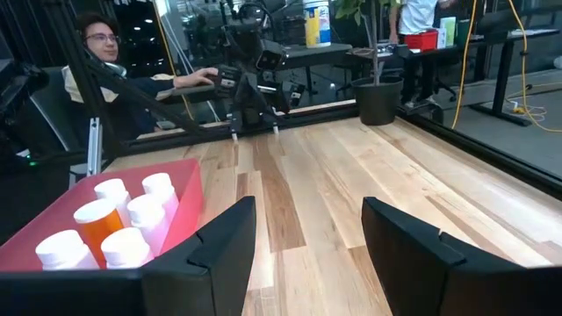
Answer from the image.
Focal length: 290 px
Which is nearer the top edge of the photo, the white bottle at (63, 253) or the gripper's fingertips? The gripper's fingertips
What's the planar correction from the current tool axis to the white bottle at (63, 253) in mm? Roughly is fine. Left 231 millimetres, down 132 millimetres
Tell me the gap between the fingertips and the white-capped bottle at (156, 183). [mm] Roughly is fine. About 325 millimetres
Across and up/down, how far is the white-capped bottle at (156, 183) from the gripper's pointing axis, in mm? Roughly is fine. Left 181 millimetres, down 108 millimetres
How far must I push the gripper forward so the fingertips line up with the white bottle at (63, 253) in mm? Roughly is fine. About 135 millimetres
